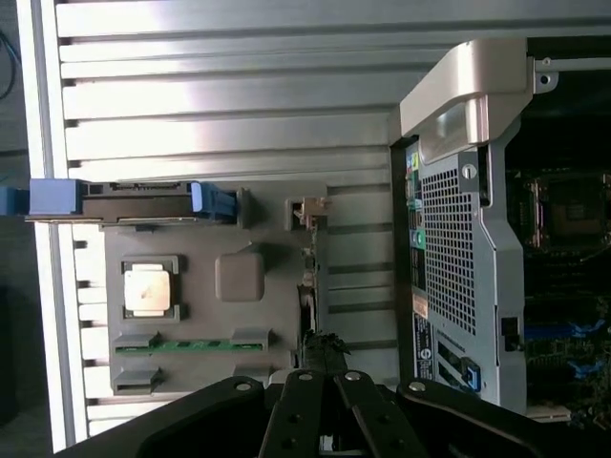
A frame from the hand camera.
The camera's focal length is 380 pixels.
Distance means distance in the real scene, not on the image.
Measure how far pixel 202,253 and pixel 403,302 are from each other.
7.9 inches.
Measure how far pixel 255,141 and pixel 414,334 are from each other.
9.7 inches.
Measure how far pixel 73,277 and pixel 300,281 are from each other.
8.9 inches.
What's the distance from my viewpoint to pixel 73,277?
14.7 inches.
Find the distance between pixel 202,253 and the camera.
14.5 inches.
